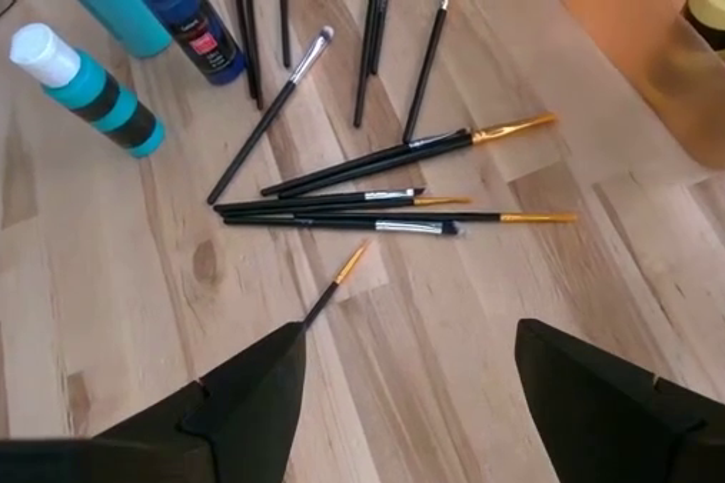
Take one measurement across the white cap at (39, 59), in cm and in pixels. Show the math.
True size: about 2.7 cm
Edge pixels: (28, 73), (60, 37)
Size in the image = sqrt((60 - 28)^2 + (73 - 37)^2) = 48 px
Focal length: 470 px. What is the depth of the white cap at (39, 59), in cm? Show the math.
Distance from the camera = focal length * true size / size in the image = 470 * 2.7 / 48 = 26.4 cm
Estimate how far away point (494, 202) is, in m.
0.282
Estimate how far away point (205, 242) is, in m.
0.310
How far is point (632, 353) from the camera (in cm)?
24.6
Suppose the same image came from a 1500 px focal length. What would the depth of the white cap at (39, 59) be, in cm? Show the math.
Distance from the camera = focal length * true size / size in the image = 1500 * 2.7 / 48 = 84.4 cm
